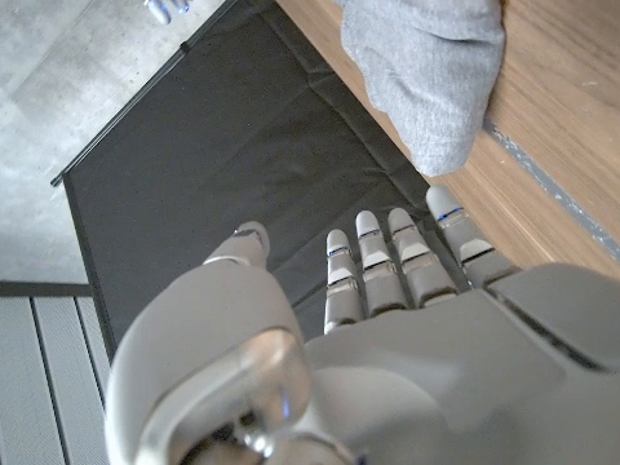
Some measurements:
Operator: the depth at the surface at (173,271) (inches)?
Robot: 27.1 inches
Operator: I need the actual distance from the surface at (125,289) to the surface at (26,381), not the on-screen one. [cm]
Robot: 63.7 centimeters
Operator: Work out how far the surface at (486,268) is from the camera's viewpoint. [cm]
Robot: 9.6 centimeters
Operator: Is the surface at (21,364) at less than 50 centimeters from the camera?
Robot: no
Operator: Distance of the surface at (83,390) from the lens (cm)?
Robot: 101.3 centimeters
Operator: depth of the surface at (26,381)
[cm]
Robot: 93.6 centimeters
